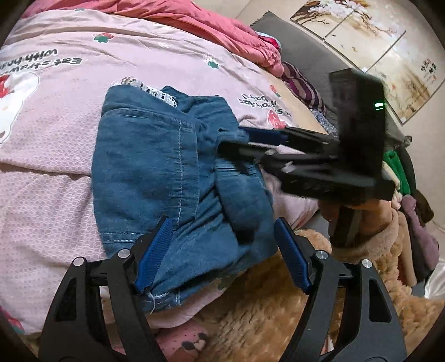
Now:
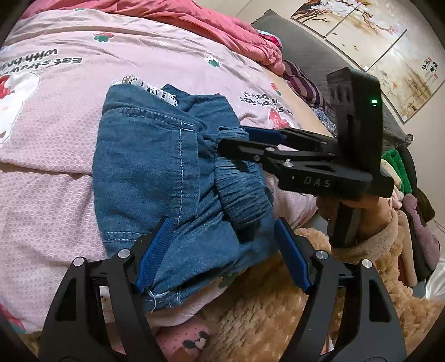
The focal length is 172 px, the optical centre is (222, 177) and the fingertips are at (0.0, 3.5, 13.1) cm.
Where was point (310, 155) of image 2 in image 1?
[311, 158]
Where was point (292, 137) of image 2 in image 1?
[293, 138]
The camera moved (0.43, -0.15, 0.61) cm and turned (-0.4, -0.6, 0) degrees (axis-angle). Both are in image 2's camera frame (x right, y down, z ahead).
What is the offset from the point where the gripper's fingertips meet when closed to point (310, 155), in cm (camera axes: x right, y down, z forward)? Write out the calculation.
Match in image 1: (311, 158)
Lens distortion: too large to triangulate
Depth ~ 12.0 cm
Right of the camera ~ 6.9 cm
Down from the camera ~ -1.7 cm
Offset = (right, down, depth) - fingertips = (6.9, -1.7, 12.0) - (0.0, 3.5, 13.1) = (6.9, -5.2, -1.1) cm
Would the fingertips close on that exact spot? no
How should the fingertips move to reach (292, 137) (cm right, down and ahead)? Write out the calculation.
Match in image 1: (293, 138)
Lens distortion: small
With the camera's turn undone = (293, 138) rotated by (0.4, 0.6, 0) degrees = (295, 137)
Disparity in x = 295 - 292 = 3 px, too small to triangulate
Depth ~ 18.4 cm
Right of the camera ~ 8.2 cm
Down from the camera ~ -4.7 cm
Offset = (right, down, depth) - fingertips = (8.2, -4.7, 18.4) - (0.0, 3.5, 13.1) = (8.2, -8.2, 5.3) cm
Would the fingertips close on that exact spot? no
